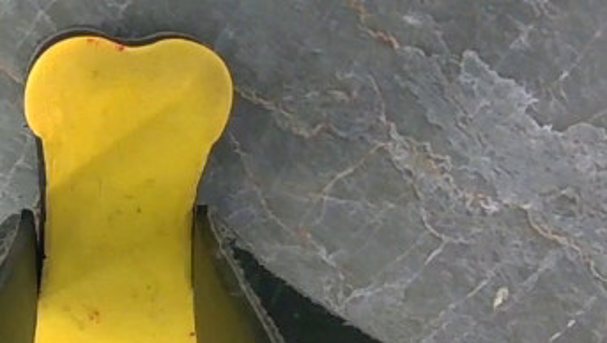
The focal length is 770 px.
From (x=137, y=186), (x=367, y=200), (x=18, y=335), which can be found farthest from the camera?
(x=367, y=200)

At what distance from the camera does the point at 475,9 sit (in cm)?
16.5

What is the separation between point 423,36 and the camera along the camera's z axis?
16.4 cm

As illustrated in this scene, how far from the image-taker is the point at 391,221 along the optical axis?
0.18 m

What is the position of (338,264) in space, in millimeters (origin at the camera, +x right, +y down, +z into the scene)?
(7, 21, 178)

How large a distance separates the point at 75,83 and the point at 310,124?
0.177 ft

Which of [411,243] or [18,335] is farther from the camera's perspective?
[411,243]

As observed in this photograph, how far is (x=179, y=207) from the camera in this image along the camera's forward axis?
0.14 m

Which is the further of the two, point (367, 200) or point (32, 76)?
point (367, 200)

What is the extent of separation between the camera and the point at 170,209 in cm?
14.1

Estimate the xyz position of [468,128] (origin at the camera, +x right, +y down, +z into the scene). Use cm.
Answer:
(3.3, -0.9, 17.5)

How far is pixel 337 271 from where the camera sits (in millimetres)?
179

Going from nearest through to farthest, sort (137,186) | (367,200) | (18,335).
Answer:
(18,335), (137,186), (367,200)

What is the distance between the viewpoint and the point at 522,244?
19.0cm

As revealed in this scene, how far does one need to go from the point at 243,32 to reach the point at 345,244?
5.4 cm

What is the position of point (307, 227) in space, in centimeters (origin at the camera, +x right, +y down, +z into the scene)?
(0.0, 1.2, 17.2)

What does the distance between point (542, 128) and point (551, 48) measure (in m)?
0.02

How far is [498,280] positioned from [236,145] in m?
0.07

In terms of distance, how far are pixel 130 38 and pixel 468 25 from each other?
0.07 metres

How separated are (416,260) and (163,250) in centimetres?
6.5

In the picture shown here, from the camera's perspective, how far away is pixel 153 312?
14.7 centimetres

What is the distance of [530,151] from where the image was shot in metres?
0.18
